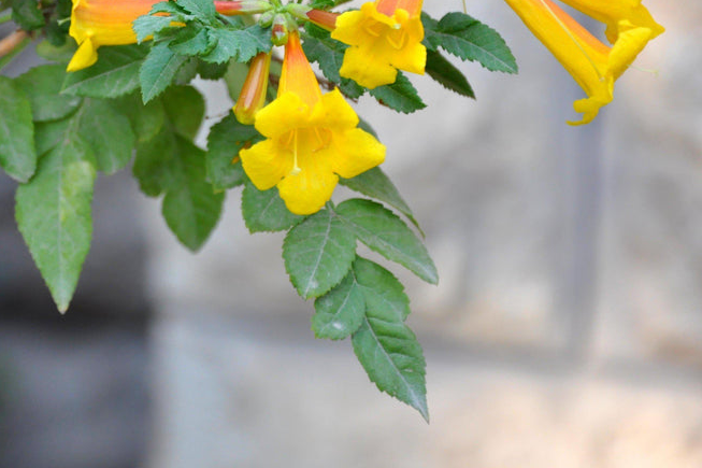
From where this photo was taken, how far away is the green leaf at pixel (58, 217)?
About 34.4 cm
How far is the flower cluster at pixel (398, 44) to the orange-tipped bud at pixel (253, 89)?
About 4.3 cm
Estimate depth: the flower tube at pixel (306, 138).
About 31.3 cm
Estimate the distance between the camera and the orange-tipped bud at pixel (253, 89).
About 31.7 cm
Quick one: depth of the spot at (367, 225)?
About 33.1 cm
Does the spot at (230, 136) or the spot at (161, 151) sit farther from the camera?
The spot at (161, 151)
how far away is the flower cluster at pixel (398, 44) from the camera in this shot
About 29.5 cm
